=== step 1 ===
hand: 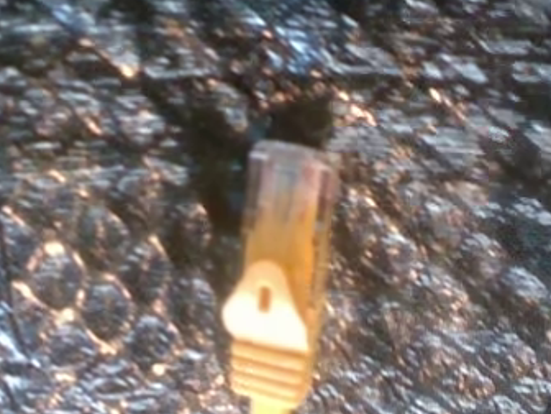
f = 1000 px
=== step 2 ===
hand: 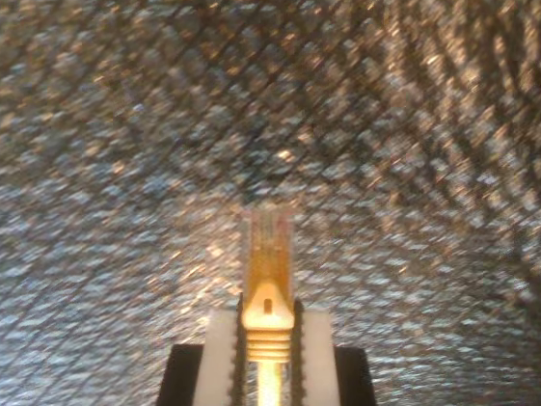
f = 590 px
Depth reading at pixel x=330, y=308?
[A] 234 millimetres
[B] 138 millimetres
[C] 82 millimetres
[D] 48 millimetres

A

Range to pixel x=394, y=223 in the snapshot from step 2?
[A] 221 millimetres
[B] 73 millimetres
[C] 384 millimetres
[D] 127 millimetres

A

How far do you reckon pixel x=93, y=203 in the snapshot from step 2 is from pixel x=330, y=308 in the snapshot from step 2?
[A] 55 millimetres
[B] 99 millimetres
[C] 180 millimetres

B

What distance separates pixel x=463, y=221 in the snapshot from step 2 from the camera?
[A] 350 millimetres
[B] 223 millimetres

B

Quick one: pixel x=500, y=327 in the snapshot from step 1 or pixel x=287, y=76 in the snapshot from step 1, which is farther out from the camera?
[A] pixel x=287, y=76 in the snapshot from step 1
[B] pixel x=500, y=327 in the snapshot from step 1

B

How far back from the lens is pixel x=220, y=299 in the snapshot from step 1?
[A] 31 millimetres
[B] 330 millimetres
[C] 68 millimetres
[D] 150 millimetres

D

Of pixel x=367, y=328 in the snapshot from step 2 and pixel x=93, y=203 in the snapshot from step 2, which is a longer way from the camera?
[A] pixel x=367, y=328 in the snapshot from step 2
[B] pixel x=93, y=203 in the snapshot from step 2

A

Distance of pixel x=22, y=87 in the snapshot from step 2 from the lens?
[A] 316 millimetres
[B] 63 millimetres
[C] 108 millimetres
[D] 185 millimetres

D

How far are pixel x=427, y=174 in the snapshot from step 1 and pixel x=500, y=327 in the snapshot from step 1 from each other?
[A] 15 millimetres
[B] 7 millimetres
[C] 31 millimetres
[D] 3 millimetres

C

